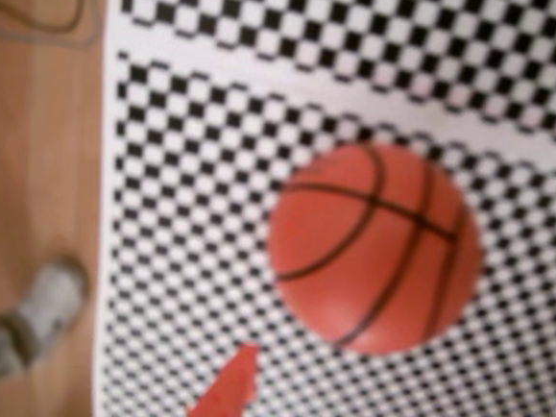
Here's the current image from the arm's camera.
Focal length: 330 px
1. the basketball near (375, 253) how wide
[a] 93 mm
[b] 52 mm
[b] 52 mm
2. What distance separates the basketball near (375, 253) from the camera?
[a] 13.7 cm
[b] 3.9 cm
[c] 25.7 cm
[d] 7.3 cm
[d] 7.3 cm
